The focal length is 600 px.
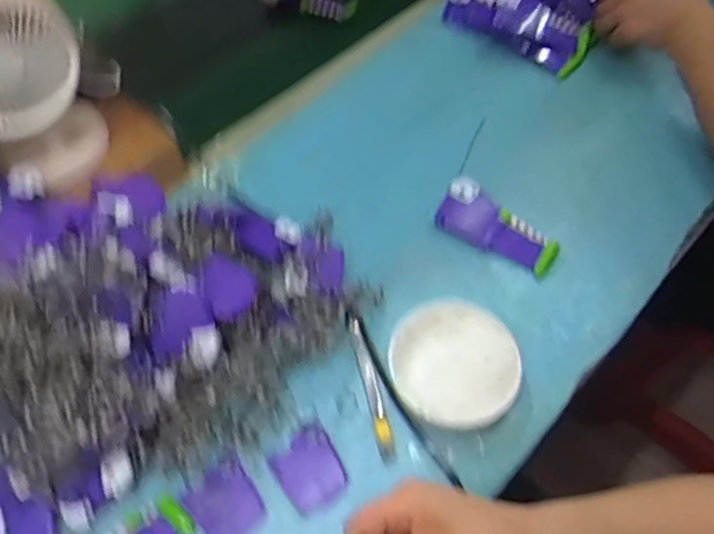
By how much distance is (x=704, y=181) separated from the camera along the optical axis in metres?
0.636

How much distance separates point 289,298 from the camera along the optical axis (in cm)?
52.4

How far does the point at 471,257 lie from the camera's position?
0.581 metres

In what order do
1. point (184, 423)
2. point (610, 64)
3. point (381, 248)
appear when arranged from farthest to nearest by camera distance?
point (610, 64) > point (381, 248) > point (184, 423)

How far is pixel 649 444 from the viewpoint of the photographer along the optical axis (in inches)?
44.72

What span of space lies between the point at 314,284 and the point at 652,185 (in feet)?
1.268

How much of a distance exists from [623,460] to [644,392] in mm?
151

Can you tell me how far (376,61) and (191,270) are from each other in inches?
14.48

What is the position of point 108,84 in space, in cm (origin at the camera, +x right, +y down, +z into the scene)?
(-24.5, -18.0, 59.1)

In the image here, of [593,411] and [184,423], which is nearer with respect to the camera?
[184,423]

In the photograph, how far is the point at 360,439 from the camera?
48.6 cm

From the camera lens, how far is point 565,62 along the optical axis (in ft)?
2.302

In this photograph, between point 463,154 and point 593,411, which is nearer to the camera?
point 463,154

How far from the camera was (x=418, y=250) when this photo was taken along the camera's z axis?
579 mm

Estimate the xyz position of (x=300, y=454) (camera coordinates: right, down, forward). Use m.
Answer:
(-0.045, 0.151, 0.481)

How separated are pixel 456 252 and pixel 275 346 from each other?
0.656ft

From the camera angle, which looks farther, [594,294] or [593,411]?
[593,411]

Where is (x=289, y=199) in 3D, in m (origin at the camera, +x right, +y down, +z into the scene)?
(-0.069, -0.069, 0.608)

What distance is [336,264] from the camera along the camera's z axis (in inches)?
21.67

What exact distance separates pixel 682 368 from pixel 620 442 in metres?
0.206

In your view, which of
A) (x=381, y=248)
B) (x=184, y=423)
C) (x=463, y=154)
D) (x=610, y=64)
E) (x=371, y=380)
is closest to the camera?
(x=184, y=423)

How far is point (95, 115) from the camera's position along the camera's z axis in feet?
1.883

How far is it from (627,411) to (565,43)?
0.735m
